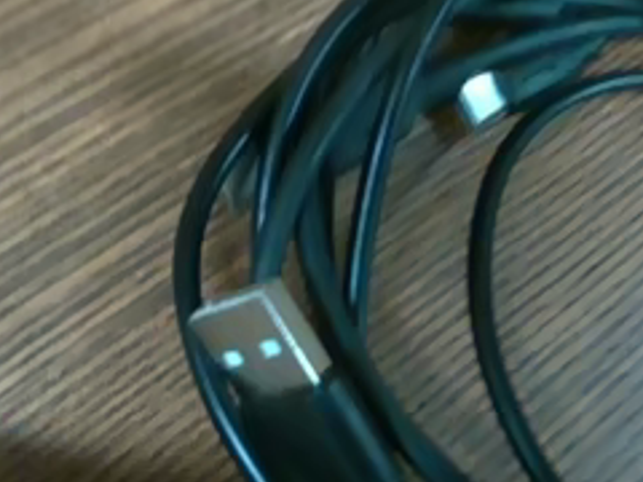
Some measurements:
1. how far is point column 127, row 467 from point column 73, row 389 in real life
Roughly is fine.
13 mm
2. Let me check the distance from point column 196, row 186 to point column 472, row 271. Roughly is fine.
44 mm
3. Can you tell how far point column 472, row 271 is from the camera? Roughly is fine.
133 mm
